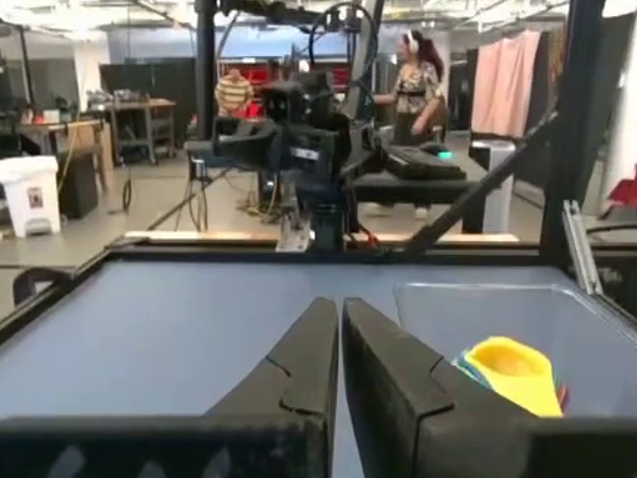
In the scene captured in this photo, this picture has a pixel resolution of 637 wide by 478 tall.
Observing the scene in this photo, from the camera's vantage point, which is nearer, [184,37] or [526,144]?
[526,144]

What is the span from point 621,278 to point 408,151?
2.298 feet

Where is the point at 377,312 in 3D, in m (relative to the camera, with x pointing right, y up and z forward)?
(0.012, -0.015, 0.097)

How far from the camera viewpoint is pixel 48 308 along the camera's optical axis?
0.608 meters

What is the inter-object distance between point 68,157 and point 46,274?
412.9 cm

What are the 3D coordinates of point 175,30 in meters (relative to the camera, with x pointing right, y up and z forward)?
(-1.616, 2.344, 5.264)

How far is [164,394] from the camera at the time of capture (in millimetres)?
436

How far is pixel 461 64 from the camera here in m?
5.433

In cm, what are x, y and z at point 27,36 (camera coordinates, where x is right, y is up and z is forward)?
(-311.7, 216.6, 490.5)

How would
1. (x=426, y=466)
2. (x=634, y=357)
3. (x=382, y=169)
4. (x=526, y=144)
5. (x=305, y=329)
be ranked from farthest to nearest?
(x=382, y=169) → (x=526, y=144) → (x=634, y=357) → (x=305, y=329) → (x=426, y=466)

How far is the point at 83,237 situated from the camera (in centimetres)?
374.2

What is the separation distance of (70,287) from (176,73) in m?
5.276

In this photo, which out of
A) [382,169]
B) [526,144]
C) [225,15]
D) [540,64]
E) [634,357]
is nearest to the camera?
[634,357]

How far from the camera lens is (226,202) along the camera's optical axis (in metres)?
4.087

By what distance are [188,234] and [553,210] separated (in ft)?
2.046

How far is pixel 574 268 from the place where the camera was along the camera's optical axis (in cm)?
73.6

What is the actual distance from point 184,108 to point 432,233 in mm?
5293

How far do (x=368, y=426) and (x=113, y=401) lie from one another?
1.345 ft

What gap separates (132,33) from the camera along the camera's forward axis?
5171 millimetres

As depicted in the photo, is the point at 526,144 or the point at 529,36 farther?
the point at 529,36

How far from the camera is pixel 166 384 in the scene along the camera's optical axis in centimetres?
45.2

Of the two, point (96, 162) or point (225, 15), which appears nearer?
point (225, 15)

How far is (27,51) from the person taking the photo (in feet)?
16.149
